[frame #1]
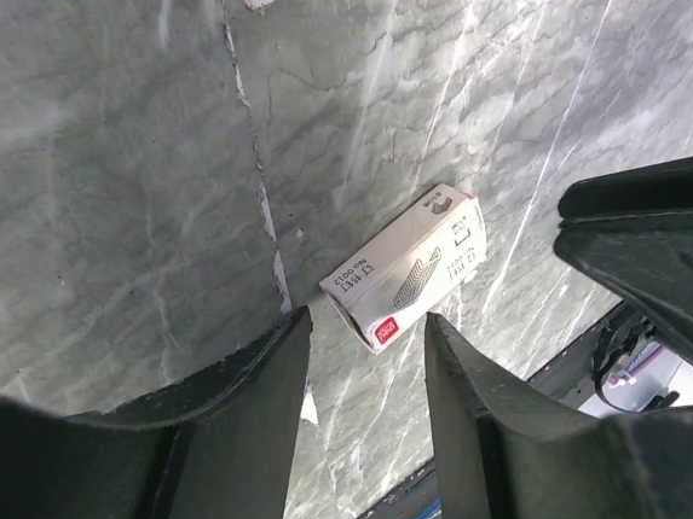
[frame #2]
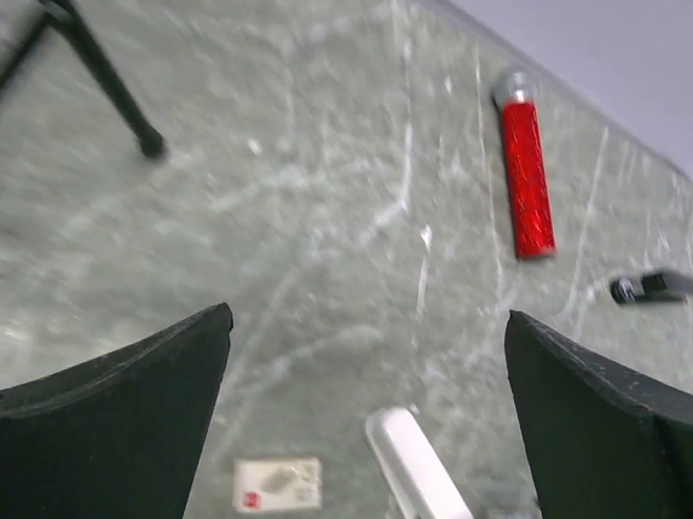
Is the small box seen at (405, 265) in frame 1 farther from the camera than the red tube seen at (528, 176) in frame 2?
Nope.
